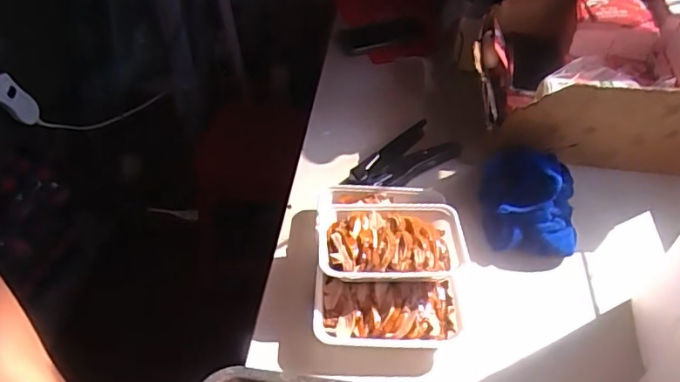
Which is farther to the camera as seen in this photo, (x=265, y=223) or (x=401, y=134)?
(x=265, y=223)

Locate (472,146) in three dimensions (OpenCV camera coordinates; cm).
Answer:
(22.2, -7.3, 91.8)

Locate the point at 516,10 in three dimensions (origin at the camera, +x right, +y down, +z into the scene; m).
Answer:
(0.292, -0.299, 0.910)

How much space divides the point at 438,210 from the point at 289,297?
0.235 m

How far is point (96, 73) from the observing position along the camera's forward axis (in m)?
1.223

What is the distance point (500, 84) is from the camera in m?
0.748

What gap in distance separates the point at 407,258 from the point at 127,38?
3.072ft

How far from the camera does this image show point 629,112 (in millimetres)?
710

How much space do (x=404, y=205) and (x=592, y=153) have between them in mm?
288

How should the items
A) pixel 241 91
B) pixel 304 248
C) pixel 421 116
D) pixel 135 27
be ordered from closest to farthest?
pixel 304 248
pixel 421 116
pixel 135 27
pixel 241 91

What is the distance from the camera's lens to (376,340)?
0.581m

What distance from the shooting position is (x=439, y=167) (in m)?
0.930

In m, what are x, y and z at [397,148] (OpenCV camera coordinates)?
(0.095, -0.069, 0.904)

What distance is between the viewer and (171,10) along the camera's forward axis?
123.5 centimetres

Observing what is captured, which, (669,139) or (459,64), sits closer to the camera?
(669,139)

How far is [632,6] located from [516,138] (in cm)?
31.1

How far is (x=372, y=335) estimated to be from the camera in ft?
1.945

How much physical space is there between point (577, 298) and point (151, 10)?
103.5 cm

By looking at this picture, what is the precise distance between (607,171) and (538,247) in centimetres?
21.1

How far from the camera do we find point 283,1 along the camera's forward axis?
58.51 inches

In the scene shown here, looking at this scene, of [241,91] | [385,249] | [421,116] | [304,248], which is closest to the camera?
[385,249]

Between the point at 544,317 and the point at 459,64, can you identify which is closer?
the point at 544,317

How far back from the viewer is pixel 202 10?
128.5 centimetres
